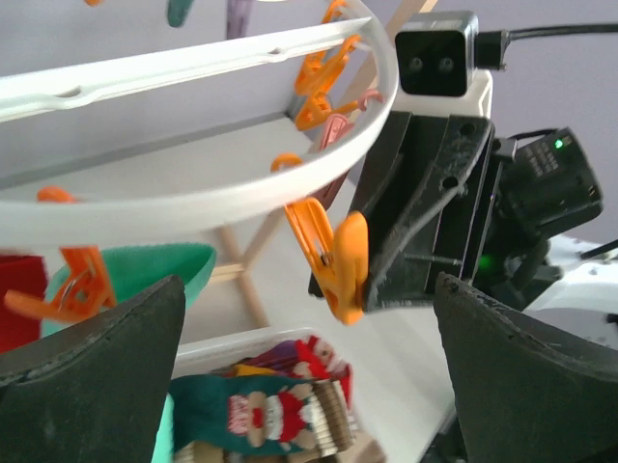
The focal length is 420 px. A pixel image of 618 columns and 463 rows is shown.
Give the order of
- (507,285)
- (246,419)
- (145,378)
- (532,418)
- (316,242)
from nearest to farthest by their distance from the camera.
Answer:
(532,418)
(145,378)
(316,242)
(507,285)
(246,419)

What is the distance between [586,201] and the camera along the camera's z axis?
0.908ft

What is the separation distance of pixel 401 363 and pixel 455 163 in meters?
0.600

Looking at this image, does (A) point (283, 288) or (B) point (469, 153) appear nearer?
(B) point (469, 153)

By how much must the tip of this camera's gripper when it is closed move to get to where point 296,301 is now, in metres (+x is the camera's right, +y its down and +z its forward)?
(-0.021, 0.102, 0.566)

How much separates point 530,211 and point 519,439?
232mm

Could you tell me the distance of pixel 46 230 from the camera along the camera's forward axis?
4.89 inches

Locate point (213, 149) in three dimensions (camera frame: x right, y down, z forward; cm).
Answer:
(-19.8, -17.0, 86.6)

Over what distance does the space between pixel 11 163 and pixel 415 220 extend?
67.7 centimetres

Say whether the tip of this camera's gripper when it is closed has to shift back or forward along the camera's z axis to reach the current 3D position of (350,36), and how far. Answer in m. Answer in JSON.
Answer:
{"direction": "forward", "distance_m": 0.099}

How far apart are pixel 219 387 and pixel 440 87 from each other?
0.363 meters

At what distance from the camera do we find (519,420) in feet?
0.284

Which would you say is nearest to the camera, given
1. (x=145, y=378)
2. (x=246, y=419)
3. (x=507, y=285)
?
(x=145, y=378)

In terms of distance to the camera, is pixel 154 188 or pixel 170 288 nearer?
pixel 170 288

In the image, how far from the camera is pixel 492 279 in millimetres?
321

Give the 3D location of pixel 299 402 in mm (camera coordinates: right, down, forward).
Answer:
(-10, 181, 436)

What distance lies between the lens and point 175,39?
0.663 m

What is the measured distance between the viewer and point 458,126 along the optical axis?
0.220m

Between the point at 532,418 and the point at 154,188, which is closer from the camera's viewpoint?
the point at 532,418

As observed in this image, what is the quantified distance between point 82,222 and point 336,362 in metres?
0.462

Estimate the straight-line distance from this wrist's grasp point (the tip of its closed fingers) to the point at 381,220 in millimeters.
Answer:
74

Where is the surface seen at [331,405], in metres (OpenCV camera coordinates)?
(0.025, 0.190, 0.450)

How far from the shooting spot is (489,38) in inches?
8.98

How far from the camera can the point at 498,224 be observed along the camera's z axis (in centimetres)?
30.8

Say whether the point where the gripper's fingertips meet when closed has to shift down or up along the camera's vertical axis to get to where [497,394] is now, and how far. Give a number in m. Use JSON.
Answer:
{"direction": "down", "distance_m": 0.020}

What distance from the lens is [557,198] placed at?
0.279m

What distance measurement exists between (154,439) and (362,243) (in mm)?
96
